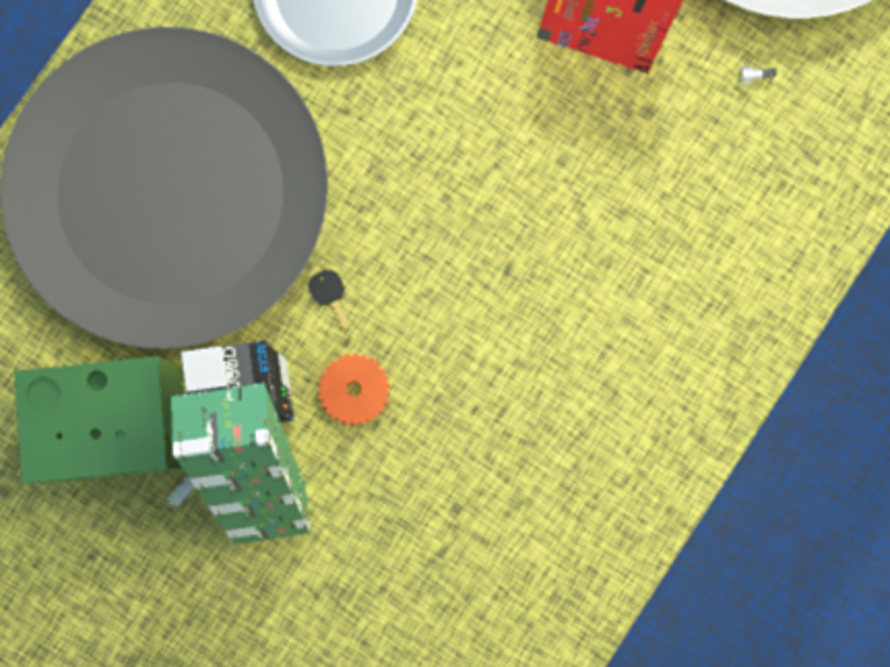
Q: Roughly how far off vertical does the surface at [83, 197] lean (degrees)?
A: 90
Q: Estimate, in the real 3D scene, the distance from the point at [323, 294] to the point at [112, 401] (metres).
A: 0.187
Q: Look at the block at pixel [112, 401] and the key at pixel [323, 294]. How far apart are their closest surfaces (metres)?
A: 0.118
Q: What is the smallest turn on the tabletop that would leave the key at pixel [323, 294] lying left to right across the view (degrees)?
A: 63
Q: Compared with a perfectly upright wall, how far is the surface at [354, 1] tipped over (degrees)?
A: 90
